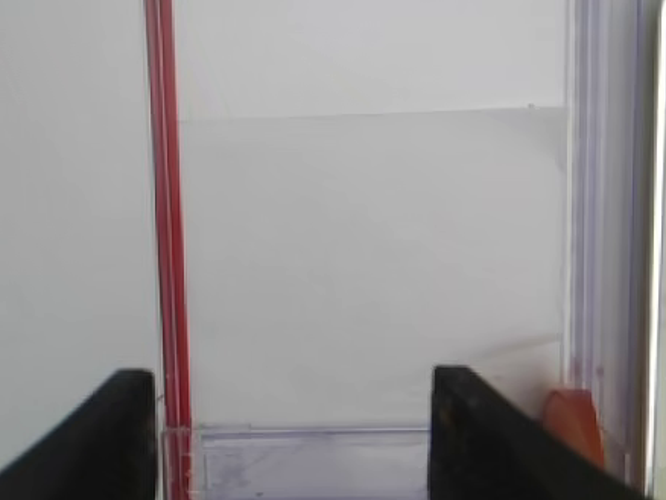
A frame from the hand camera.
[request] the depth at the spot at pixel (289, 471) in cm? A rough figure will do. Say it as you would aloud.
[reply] Thirty-one centimetres.
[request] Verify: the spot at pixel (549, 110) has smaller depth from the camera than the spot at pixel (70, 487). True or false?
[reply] False.
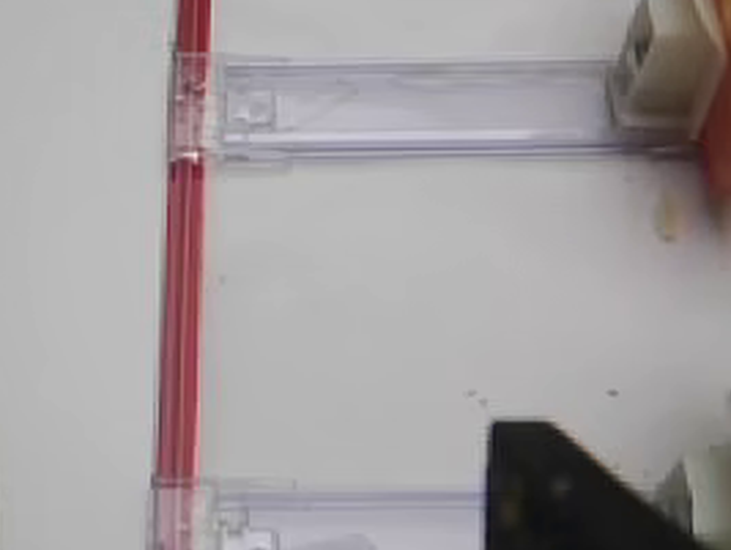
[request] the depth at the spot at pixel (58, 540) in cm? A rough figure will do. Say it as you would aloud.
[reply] Thirty-four centimetres.
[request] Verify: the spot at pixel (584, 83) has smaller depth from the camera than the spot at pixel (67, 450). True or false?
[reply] False.
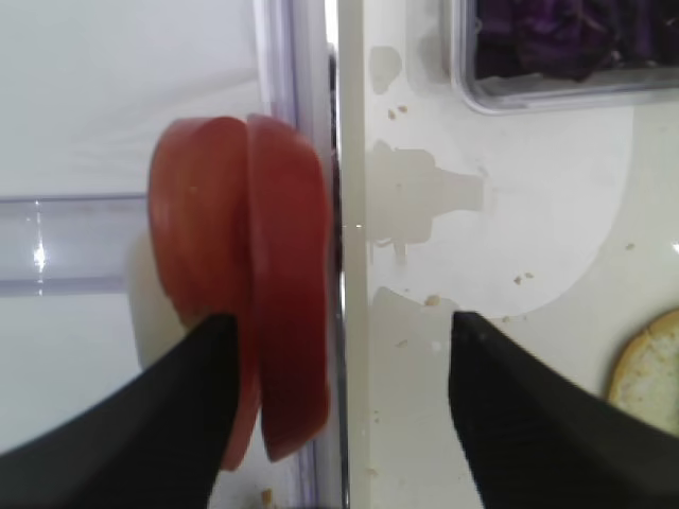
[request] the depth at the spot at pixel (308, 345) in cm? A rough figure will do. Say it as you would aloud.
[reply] Eleven centimetres.
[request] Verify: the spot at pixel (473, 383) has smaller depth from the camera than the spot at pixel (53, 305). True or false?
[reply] True.
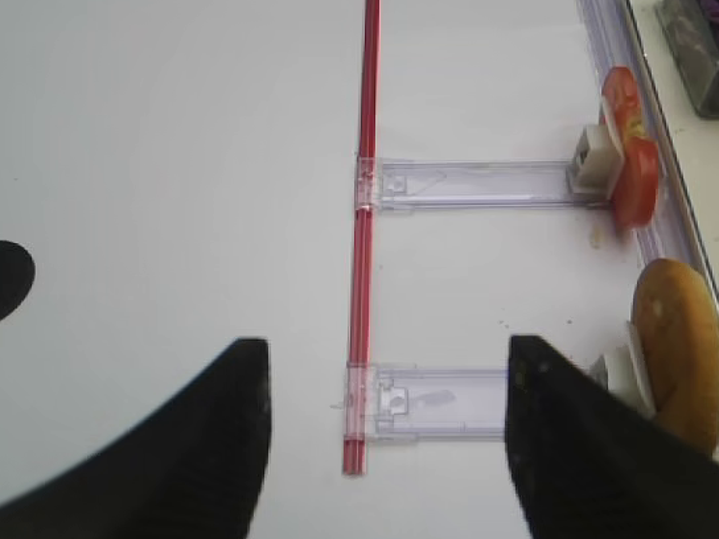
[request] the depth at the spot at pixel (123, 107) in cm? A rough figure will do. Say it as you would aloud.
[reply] Forty-six centimetres.
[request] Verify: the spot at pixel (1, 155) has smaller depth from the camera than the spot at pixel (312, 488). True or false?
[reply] False.
